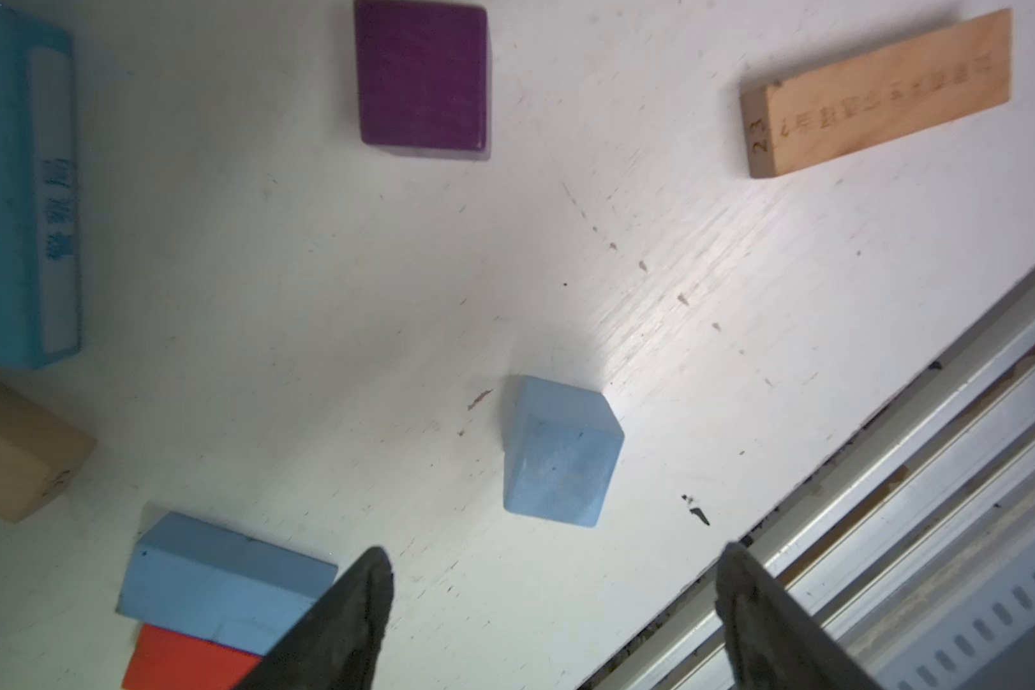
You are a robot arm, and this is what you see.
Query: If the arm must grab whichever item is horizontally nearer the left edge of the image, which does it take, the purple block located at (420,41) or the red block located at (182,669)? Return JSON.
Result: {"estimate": "the red block"}
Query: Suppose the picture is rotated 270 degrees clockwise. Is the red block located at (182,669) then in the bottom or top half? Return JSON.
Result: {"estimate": "bottom"}
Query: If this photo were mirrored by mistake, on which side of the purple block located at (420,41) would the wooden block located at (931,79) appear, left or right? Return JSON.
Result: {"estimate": "left"}
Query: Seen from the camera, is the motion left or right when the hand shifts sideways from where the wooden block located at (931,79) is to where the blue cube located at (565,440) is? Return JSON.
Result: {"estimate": "left"}
